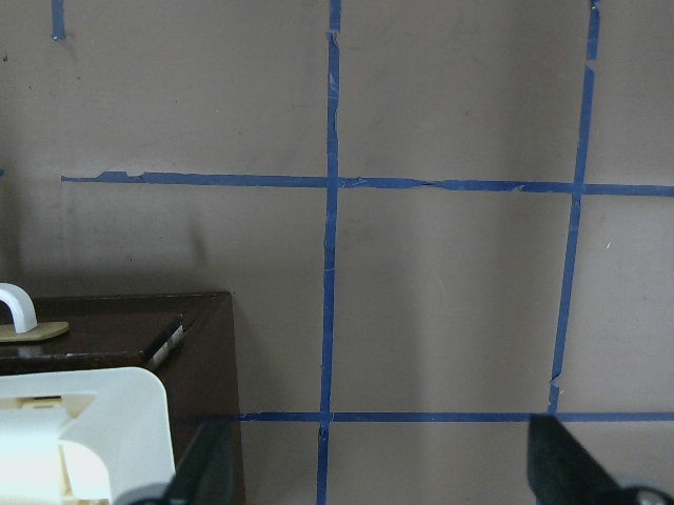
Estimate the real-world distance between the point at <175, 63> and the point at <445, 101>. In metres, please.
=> 0.248 m.
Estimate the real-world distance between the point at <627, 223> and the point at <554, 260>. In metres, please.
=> 0.080 m.
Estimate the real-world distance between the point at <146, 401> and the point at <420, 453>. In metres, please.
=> 0.351 m.
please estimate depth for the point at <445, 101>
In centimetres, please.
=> 45.2 cm.
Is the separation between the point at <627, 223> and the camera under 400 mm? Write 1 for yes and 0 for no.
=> 0
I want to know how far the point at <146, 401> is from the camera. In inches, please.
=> 9.7 in.
